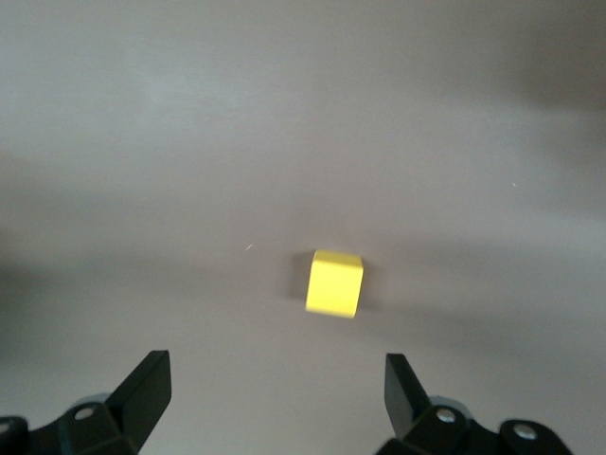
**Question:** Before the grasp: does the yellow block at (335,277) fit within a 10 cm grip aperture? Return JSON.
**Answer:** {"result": true}

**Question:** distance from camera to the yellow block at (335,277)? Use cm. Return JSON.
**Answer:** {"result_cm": 36.0}

